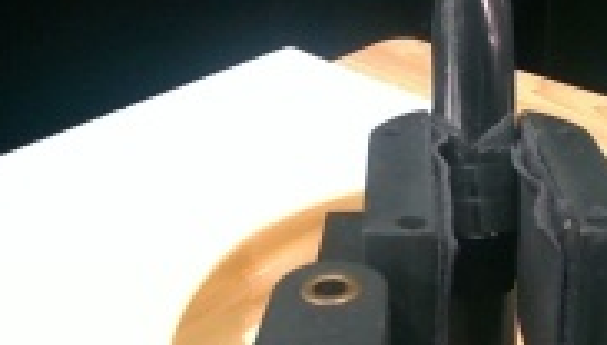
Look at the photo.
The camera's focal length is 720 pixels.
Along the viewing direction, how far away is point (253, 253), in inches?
5.9 in.
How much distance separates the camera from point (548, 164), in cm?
8.4 cm.
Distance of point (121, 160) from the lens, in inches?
15.9 in.
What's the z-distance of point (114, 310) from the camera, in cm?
29.4 cm.
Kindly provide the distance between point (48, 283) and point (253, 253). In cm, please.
19.4 cm.
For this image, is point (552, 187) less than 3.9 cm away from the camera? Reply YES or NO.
NO.
